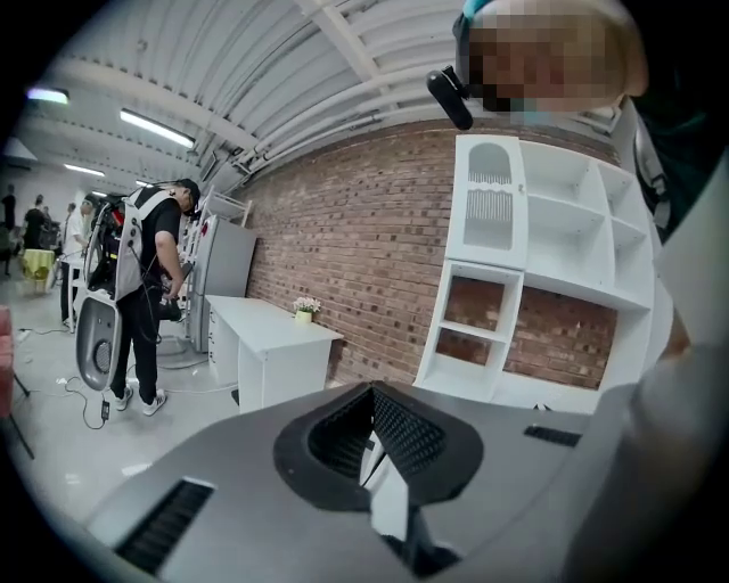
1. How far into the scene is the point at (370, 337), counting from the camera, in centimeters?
Approximately 105.4 cm.
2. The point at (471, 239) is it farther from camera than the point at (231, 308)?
No.
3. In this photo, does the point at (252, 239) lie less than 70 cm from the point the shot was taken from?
No.
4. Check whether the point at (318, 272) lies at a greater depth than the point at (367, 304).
Yes.
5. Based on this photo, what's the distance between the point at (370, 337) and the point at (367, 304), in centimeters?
Approximately 21.0 cm.
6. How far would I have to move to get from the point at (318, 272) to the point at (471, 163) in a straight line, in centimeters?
Approximately 117.6 cm.
